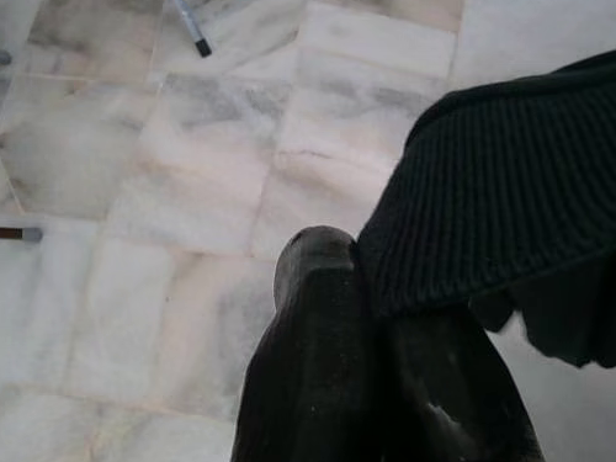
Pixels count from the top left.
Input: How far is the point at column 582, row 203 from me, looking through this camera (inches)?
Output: 2.5 in
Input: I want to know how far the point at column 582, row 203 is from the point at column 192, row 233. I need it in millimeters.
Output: 805 mm
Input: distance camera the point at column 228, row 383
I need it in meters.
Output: 0.737 m
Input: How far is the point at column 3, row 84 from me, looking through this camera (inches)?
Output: 40.7 in
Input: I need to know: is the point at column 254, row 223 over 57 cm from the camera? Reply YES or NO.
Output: YES
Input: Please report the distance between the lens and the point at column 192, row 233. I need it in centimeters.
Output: 83.7 cm
